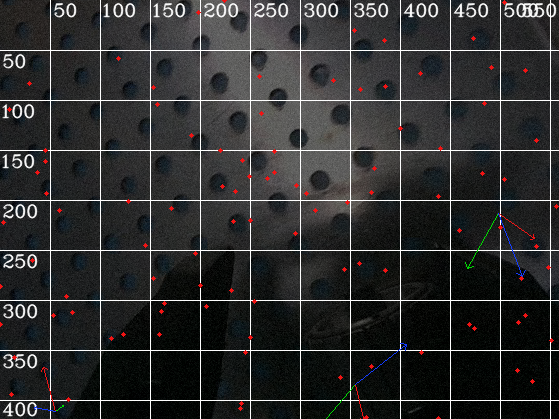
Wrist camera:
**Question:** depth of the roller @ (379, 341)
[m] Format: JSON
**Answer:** {"value_m": 0.092}

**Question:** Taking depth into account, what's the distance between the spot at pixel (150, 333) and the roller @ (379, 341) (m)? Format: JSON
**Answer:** {"value_m": 0.051}

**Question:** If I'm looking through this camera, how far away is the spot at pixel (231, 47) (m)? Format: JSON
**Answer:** {"value_m": 0.142}

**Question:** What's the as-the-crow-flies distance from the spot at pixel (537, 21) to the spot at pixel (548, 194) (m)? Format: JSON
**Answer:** {"value_m": 0.052}

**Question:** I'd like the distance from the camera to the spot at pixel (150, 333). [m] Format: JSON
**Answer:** {"value_m": 0.068}

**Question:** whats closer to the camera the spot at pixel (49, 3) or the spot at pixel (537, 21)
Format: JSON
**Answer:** {"value": "spot at pixel (537, 21)"}

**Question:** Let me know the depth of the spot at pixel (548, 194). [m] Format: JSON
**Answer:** {"value_m": 0.114}

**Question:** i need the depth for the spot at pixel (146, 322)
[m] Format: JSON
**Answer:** {"value_m": 0.070}

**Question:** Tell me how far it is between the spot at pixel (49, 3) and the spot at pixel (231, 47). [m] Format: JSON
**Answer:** {"value_m": 0.080}

